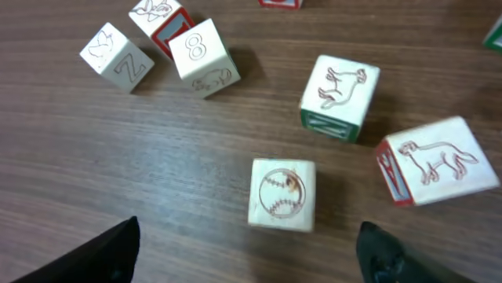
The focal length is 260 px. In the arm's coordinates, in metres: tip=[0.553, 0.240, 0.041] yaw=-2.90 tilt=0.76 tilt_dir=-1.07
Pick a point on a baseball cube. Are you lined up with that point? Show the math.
Baseball cube: at (283, 195)
Spot straight below the gripper: (257, 232)
Error right in the picture ~ 0.012 m
Error up in the picture ~ 0.017 m
Picture right, in the arm's axes = (cos(yaw), sin(yaw)) = (cos(-2.90), sin(-2.90)) = (-0.971, -0.239)
Picture up, in the arm's axes = (-sin(yaw), cos(yaw)) = (0.239, -0.971)
Move = error right * picture right + error up * picture up = 0.012 * (-0.971, -0.239) + 0.017 * (0.239, -0.971) = (-0.008, -0.019) m
Goal = tip + move = (0.553, 0.240) + (-0.008, -0.019) = (0.545, 0.221) m
Length of the move = sqrt((-0.008)**2 + (-0.019)**2) = 0.021 m
Lined up (within 0.02 m)? 0.021 >= 0.02, so no
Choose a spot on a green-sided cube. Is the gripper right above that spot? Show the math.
Green-sided cube: at (338, 93)
Spot straight below the gripper: (257, 232)
Error right in the picture ~ 0.039 m
Error up in the picture ~ 0.062 m
Picture right, in the arm's axes = (cos(yaw), sin(yaw)) = (cos(-2.90), sin(-2.90)) = (-0.971, -0.239)
Picture up, in the arm's axes = (-sin(yaw), cos(yaw)) = (0.239, -0.971)
Move = error right * picture right + error up * picture up = 0.039 * (-0.971, -0.239) + 0.062 * (0.239, -0.971) = (-0.023, -0.070) m
Goal = tip + move = (0.553, 0.240) + (-0.023, -0.070) = (0.530, 0.170) m
Length of the move = sqrt((-0.023)**2 + (-0.070)**2) = 0.074 m
Lined up (within 0.02 m)? 0.074 >= 0.02, so no
